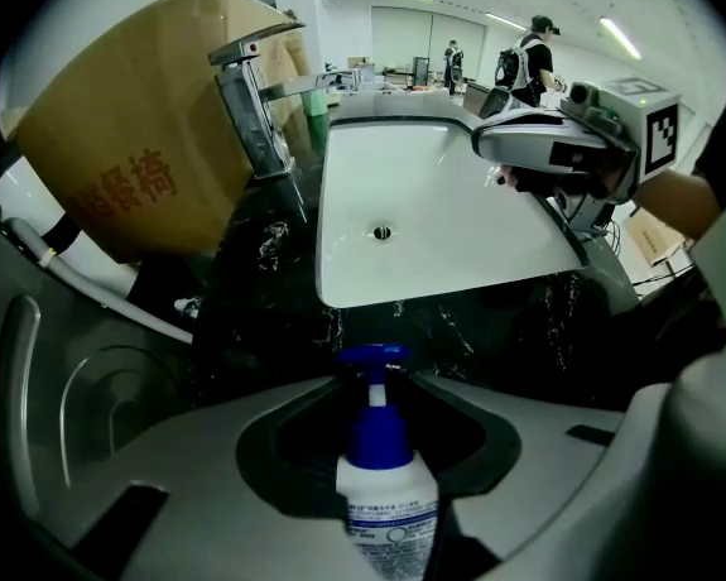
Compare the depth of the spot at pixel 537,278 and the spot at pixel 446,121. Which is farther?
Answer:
spot at pixel 446,121
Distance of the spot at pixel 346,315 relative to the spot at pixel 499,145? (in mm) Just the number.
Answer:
171
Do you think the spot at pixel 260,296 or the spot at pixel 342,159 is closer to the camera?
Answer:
spot at pixel 260,296
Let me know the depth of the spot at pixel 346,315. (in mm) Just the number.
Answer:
135
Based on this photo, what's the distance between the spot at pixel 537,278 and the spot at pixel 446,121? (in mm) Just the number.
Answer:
446
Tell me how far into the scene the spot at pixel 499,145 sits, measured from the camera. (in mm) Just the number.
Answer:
99
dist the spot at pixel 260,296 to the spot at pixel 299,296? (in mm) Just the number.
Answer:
34
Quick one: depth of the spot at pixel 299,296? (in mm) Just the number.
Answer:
144
